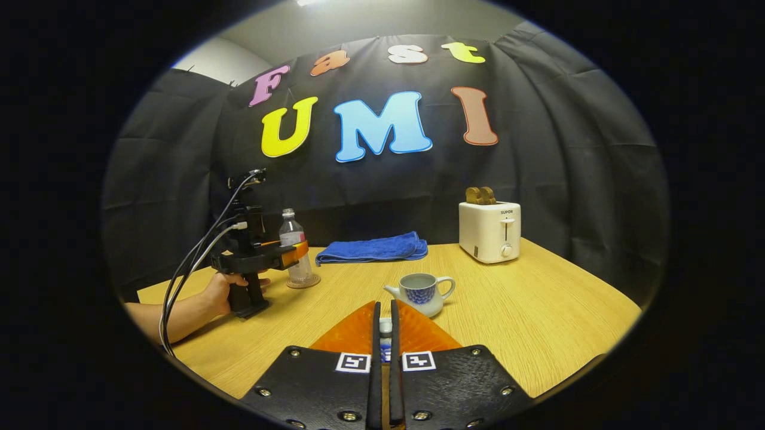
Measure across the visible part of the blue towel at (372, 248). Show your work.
True size: about 32.0 cm
Edge pixels: (320, 252), (427, 244)
Size in the image = sqrt((427 - 320)^2 + (252 - 244)^2) = 107 px
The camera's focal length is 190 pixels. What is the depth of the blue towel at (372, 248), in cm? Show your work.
Distance = focal length * true size / size in the image = 190 * 32.0 / 107 = 56.8 cm
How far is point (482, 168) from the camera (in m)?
0.566
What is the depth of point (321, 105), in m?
0.615
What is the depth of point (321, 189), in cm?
64.7
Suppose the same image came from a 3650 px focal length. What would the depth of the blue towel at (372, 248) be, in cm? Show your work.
Distance = focal length * true size / size in the image = 3650 * 32.0 / 107 = 1091.6 cm
